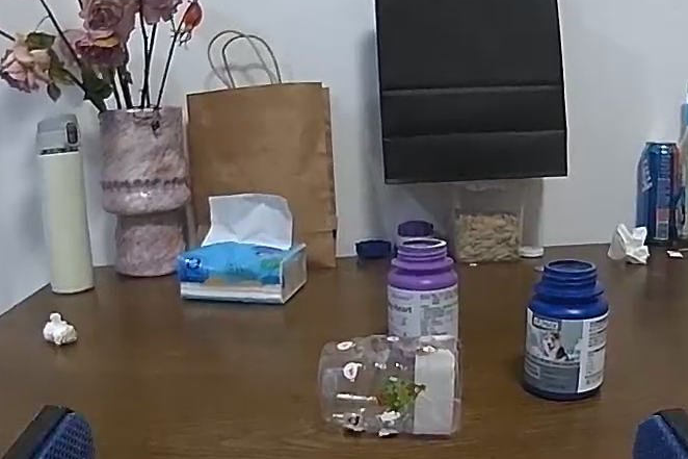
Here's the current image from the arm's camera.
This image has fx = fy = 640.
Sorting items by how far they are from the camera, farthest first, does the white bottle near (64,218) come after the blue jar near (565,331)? No
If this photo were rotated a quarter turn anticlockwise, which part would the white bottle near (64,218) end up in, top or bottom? Bottom
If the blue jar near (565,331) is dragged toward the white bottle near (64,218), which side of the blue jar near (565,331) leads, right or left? Left
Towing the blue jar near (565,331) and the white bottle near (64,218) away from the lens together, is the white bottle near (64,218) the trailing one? No
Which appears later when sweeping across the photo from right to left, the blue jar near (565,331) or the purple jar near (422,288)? The purple jar
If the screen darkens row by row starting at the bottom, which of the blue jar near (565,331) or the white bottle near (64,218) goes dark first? The blue jar
